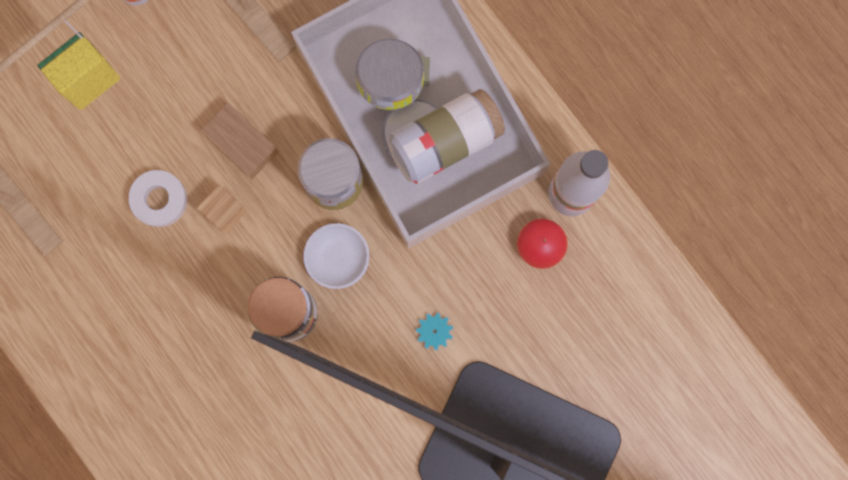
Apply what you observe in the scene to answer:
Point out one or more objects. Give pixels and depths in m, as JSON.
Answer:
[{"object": "block", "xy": [240, 141], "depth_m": 1.679}, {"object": "gear", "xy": [429, 333], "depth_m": 1.676}]

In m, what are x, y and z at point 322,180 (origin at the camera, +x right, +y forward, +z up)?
(-0.122, 1.595, 0.071)

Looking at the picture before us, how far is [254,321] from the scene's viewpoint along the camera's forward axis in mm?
1541

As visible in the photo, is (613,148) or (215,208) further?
(613,148)

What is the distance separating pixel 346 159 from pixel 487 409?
14.18 inches

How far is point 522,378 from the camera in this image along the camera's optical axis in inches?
66.07

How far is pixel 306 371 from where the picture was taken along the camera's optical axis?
167.9cm

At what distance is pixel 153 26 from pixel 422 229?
0.451 m

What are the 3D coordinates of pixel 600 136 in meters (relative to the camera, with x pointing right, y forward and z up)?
(0.337, 2.536, 0.198)

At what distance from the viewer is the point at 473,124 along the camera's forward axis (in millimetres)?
1609

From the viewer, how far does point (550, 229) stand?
1.644 metres

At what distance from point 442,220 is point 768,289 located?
3.564ft

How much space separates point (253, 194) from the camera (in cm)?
170.4

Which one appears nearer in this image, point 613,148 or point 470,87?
point 470,87

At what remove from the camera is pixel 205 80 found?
5.643 feet

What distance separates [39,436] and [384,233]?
1086 millimetres

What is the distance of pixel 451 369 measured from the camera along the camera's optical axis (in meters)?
1.679

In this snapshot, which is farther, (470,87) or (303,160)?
(470,87)
